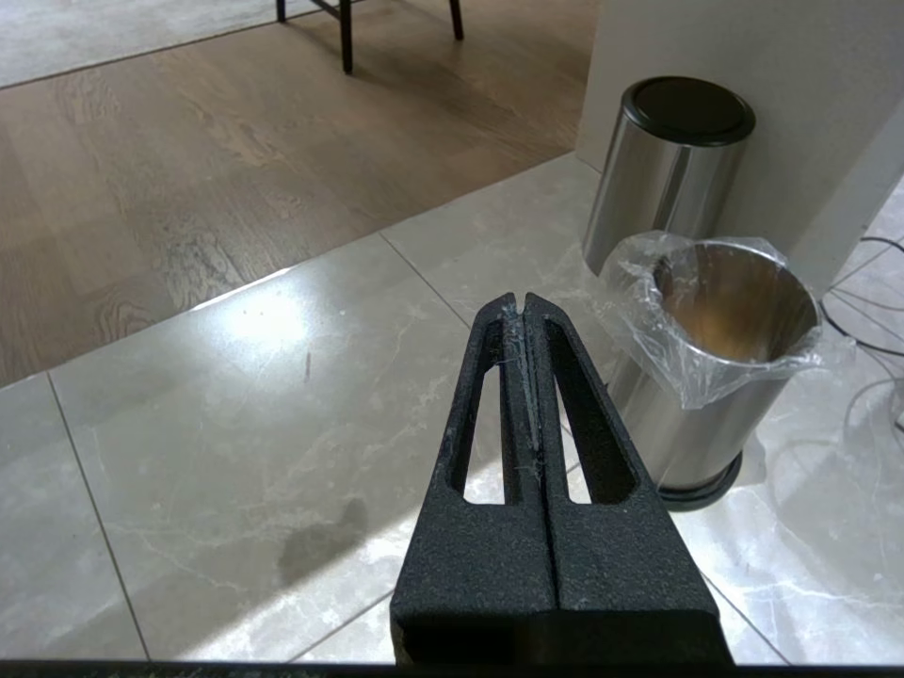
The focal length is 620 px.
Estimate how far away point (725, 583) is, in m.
0.771
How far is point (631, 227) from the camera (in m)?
1.031
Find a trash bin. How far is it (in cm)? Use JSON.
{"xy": [686, 123], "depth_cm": 91.0}
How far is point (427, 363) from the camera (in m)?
1.008
